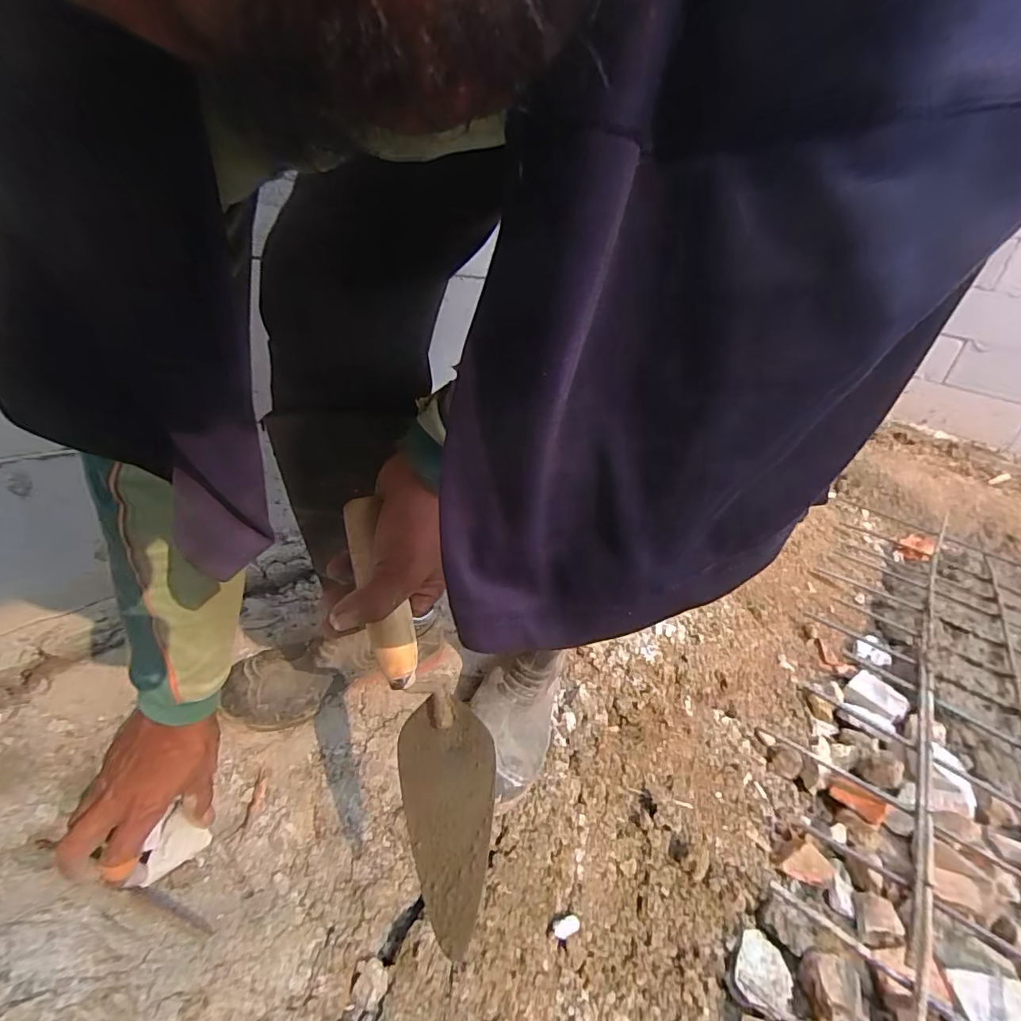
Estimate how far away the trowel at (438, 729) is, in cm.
37.2
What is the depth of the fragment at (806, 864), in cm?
77.3
